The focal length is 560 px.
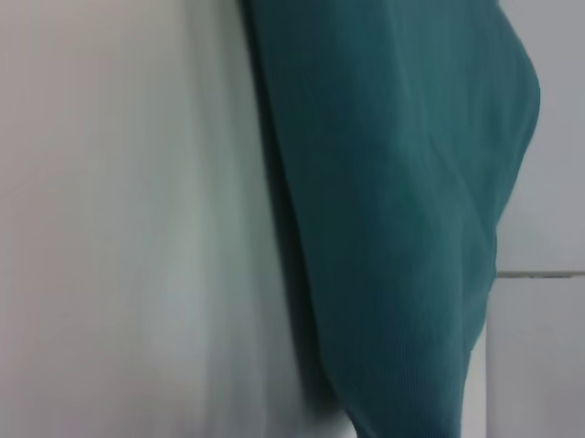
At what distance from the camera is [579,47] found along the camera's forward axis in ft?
2.265

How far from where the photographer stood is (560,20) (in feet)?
2.327

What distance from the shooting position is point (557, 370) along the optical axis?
620 mm

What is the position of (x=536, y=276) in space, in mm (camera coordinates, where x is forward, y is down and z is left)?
(653, 62, -290)

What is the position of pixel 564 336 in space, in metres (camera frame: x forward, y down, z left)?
(0.624, 0.127, -0.309)

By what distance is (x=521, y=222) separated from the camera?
0.674 m

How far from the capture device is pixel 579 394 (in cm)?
60.4

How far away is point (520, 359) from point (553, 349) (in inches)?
1.43

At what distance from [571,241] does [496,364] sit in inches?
6.52

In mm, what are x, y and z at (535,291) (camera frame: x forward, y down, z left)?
(649, 80, -287)

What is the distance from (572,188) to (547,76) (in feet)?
0.493

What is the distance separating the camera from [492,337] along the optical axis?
65.8cm

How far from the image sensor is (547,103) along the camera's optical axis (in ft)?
2.273

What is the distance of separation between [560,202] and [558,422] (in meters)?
0.248

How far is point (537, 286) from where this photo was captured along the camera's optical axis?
650 mm

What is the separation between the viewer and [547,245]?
65.5 centimetres
